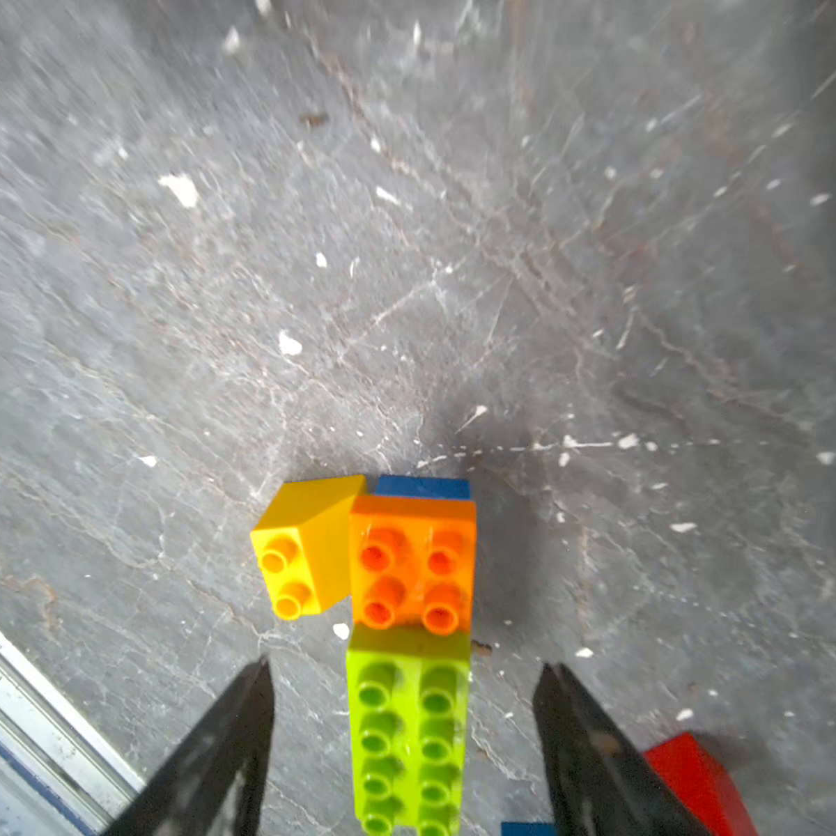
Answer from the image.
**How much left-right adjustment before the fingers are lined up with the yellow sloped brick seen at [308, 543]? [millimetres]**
It's 33 mm left.

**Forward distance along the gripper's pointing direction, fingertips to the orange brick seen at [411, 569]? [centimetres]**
Estimated 2.8 cm.

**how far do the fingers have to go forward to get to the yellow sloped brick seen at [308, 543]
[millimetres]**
That'd be 53 mm.

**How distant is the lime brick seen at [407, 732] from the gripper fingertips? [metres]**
Roughly 0.042 m.

